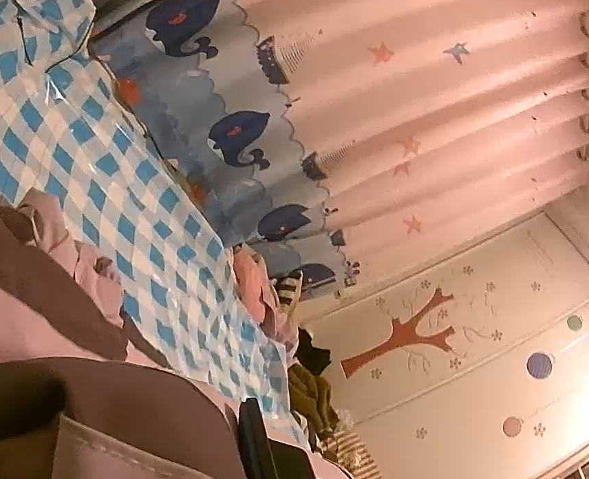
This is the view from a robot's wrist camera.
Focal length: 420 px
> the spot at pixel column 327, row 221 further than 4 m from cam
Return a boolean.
False
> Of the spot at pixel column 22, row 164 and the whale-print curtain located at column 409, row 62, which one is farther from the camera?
The whale-print curtain located at column 409, row 62
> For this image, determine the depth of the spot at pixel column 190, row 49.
1.17 m
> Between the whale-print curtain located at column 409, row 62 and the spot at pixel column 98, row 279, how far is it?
1.34 m
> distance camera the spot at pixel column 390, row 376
2.01 m
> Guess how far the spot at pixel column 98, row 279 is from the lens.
0.54 m
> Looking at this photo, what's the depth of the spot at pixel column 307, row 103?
1.42 m
